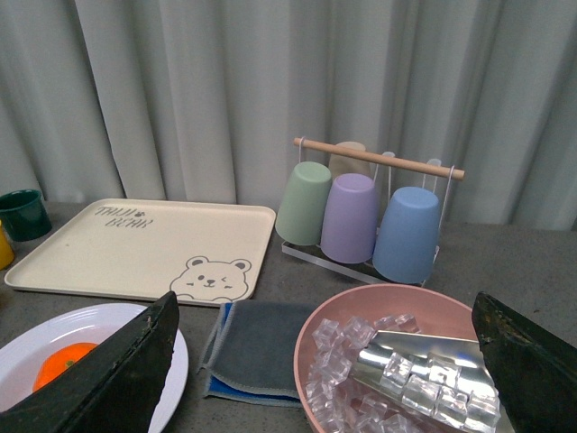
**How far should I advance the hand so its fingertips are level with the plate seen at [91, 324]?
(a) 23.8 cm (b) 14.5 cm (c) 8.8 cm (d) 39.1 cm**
(a) 23.8 cm

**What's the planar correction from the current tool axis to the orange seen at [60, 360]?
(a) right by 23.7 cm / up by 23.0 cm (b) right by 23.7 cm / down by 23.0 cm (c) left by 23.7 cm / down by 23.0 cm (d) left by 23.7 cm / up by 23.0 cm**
(c) left by 23.7 cm / down by 23.0 cm

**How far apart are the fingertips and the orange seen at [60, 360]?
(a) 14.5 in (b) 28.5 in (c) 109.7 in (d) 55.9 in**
(a) 14.5 in

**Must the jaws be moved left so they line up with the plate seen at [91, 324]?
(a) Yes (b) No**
(a) Yes

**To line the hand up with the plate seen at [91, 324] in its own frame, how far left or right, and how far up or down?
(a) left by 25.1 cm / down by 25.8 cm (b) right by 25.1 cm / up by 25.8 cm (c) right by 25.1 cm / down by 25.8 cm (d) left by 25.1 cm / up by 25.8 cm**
(a) left by 25.1 cm / down by 25.8 cm

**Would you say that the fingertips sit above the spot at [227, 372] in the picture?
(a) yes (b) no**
(a) yes

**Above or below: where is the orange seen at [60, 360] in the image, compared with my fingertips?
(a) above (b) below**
(b) below

